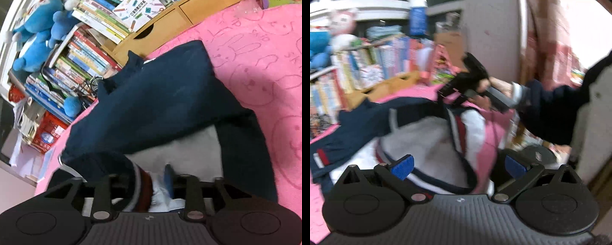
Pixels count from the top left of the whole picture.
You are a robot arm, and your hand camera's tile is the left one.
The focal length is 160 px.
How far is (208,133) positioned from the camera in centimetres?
16.2

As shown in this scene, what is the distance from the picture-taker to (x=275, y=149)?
0.363ft

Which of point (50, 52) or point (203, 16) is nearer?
point (203, 16)

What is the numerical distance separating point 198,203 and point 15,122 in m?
0.832

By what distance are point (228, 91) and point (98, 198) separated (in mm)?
166

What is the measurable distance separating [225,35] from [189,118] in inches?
8.25

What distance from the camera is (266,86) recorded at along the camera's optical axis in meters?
0.148

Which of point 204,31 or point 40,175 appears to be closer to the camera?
point 204,31

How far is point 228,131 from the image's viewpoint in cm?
14.7

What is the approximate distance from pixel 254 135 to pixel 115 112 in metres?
0.246

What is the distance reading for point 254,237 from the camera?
0.116 feet

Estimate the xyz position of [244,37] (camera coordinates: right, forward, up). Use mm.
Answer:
(161, 215, 149)

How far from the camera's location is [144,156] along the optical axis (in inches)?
8.14

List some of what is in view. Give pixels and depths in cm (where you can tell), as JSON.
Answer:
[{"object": "wooden drawer box", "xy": [167, 24], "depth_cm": 37.5}, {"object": "pink cloth", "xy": [274, 69], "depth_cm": 14.8}, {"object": "striped sleeve cuff", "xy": [141, 188]}]

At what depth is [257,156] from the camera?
0.117 metres

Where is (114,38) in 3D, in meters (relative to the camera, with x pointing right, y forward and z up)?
(-0.117, 0.468, 0.280)

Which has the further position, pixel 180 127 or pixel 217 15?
pixel 217 15

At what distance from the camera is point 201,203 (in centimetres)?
6.3
